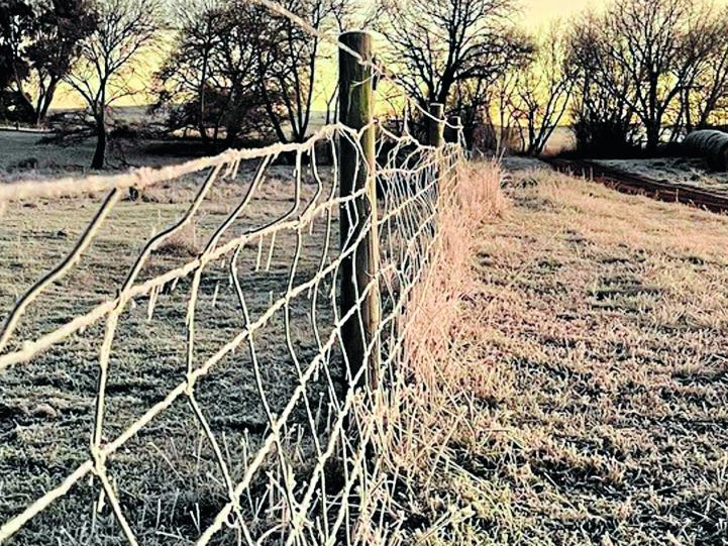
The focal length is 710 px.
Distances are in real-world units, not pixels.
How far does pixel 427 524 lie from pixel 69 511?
43.5 inches

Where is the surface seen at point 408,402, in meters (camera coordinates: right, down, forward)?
(0.17, 0.48, 2.64)

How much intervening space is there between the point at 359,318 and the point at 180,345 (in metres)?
1.92

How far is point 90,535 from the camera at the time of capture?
216 cm

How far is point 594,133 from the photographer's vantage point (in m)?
29.7

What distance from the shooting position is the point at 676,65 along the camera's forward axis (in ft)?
94.7

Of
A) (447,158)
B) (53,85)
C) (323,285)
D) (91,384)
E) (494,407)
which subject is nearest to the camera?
(494,407)

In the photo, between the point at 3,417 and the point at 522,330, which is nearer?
the point at 3,417

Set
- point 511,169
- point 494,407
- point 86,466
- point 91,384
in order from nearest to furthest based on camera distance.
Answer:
1. point 86,466
2. point 494,407
3. point 91,384
4. point 511,169

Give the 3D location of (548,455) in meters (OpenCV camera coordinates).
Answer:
(0.63, 0.63, 2.39)

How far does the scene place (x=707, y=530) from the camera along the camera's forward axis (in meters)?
1.96

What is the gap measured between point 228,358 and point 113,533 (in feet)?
4.71

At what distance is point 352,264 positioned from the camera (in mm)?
2095

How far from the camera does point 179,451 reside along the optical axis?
2611 millimetres

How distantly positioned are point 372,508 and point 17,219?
7.95 meters

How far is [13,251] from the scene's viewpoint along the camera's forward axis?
6.56 metres

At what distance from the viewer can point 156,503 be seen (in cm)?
231

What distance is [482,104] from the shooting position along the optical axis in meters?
26.0

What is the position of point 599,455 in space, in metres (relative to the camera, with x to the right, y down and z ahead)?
(0.81, 0.63, 2.39)

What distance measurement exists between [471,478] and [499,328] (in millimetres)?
1578

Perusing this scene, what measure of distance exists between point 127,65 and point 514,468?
21.9 m

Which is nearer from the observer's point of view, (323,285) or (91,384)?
(91,384)
